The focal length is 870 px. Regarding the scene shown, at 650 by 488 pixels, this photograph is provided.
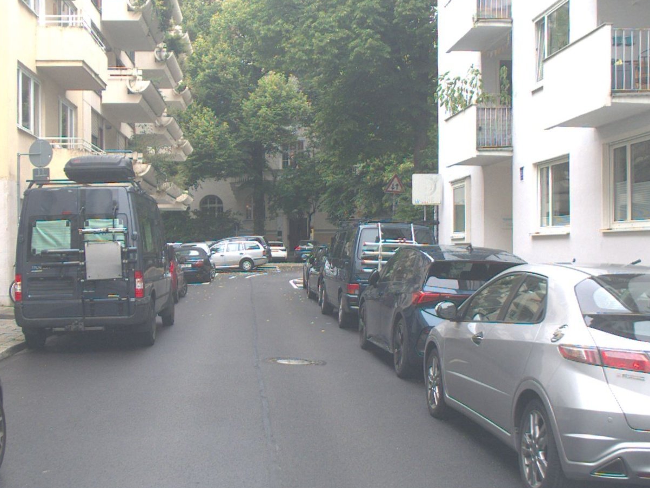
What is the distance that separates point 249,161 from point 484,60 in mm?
51746

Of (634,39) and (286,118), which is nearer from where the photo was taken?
(634,39)

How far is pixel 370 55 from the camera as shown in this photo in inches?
1137

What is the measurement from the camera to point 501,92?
21411mm

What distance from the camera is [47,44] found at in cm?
2109

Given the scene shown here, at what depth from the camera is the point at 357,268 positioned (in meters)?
15.7

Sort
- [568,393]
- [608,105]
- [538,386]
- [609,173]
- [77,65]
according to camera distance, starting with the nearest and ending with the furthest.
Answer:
[568,393] → [538,386] → [608,105] → [609,173] → [77,65]

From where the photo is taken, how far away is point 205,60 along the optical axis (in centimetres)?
5738

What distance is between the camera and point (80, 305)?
1242cm

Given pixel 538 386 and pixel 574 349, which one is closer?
pixel 574 349

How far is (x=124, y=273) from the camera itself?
12.4 meters

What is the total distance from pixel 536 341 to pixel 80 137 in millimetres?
22739

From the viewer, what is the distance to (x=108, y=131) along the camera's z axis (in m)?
31.5

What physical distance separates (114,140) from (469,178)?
15.8 metres

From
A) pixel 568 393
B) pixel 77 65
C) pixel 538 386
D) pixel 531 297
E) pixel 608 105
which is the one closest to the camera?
pixel 568 393

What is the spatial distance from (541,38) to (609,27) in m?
5.67

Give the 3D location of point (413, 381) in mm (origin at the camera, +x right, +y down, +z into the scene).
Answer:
(1014, 1509, 10130)

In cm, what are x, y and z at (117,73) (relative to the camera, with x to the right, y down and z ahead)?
(-724, -567, 3003)

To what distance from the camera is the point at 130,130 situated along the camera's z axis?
36.9 metres

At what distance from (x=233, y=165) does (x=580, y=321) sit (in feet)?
175

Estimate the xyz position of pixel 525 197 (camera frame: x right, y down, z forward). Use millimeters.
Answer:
(4125, -923, 18319)

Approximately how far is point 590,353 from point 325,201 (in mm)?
52417
